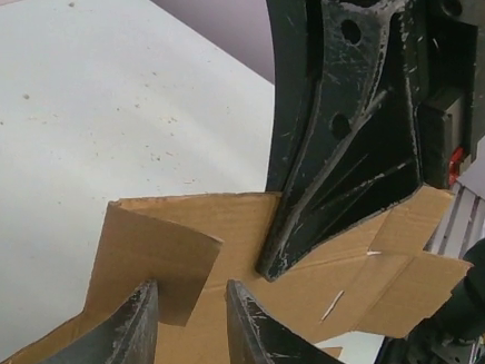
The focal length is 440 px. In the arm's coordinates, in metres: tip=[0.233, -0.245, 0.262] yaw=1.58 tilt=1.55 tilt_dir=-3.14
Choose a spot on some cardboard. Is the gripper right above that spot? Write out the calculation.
Cardboard: at (358, 278)
Going straight down, the gripper lands at: (189, 277)
Error right in the picture ≈ 0.131 m
Error up in the picture ≈ 0.063 m
Picture right, in the arm's axes = (cos(yaw), sin(yaw)) = (cos(1.58), sin(1.58)) = (-0.009, 1.000)
Picture up, in the arm's axes = (-sin(yaw), cos(yaw)) = (-1.000, -0.009)
Move = error right * picture right + error up * picture up = 0.131 * (-0.009, 1.000) + 0.063 * (-1.000, -0.009) = (-0.064, 0.130) m
New position = tip + move = (0.233, -0.245) + (-0.064, 0.130) = (0.169, -0.115) m
Length of the move = sqrt((-0.064)^2 + 0.130^2) = 0.145 m
Lined up (within 0.02 m)? 0.145 >= 0.02, so no
